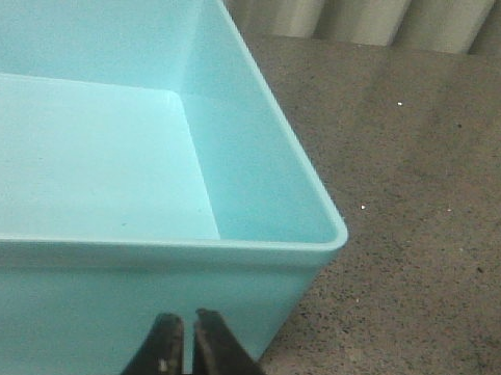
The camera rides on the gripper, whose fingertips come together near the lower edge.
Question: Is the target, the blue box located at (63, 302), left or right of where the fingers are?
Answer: Left

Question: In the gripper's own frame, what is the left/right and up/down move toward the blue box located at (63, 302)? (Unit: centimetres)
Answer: Left by 4.6 centimetres; down by 2.4 centimetres

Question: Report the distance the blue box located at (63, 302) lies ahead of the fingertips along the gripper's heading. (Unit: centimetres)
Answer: 7.8 centimetres

